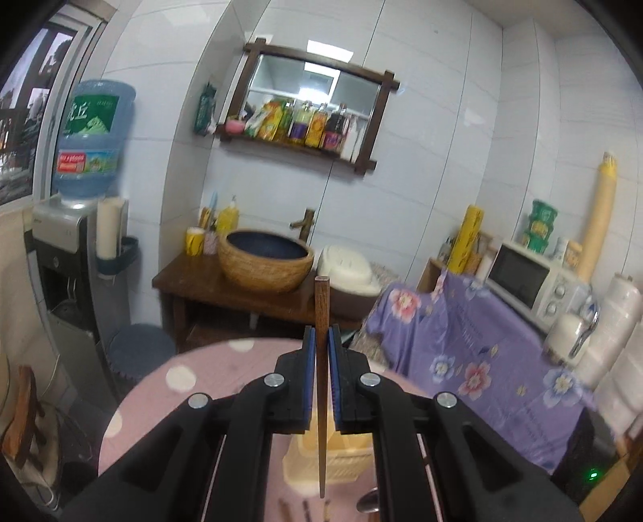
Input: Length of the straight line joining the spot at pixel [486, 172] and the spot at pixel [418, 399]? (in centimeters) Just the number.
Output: 158.4
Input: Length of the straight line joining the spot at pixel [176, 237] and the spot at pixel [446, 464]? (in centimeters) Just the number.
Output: 107.1
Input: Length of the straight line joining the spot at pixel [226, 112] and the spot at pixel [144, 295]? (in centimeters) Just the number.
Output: 89.6
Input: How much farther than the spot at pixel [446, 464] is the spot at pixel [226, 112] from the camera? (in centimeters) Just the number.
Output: 87.8
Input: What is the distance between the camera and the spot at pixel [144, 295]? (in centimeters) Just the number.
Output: 81.0
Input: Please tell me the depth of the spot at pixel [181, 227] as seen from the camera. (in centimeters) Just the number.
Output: 91.3
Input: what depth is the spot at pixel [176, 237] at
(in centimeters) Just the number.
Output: 88.5
